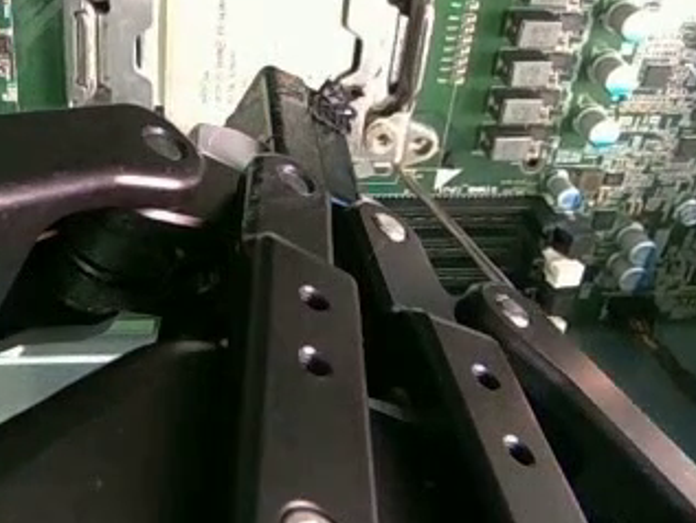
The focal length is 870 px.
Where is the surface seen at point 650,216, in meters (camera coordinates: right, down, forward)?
(0.084, -0.013, 0.258)

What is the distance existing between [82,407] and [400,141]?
155 millimetres

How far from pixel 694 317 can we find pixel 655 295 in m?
0.018

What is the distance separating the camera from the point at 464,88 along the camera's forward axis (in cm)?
22.0

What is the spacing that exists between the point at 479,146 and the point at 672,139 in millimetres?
53

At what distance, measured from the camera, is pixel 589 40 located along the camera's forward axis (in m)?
0.219

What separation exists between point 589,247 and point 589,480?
0.456 feet

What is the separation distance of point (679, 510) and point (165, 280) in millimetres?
62

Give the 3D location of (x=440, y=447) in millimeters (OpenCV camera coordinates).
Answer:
(9, 18, 91)

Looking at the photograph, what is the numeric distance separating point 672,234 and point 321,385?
20.6 centimetres

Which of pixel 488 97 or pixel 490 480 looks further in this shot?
pixel 488 97

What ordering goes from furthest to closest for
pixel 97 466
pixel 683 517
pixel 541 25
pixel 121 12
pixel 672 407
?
pixel 672 407 > pixel 541 25 > pixel 121 12 > pixel 683 517 > pixel 97 466

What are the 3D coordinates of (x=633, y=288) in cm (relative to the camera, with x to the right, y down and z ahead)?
(8.4, 0.7, 27.4)

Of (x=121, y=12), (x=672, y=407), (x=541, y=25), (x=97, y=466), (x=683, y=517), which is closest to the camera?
(x=97, y=466)

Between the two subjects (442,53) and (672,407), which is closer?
(442,53)

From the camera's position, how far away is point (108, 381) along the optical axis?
8.0cm

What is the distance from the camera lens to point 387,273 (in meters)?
0.113

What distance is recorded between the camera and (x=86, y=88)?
0.628 ft

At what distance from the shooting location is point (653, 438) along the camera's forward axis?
0.106 metres

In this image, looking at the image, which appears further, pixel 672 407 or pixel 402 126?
pixel 672 407

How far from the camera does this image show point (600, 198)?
0.250 metres

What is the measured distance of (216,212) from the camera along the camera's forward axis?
0.112 m

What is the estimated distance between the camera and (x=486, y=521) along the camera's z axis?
81mm
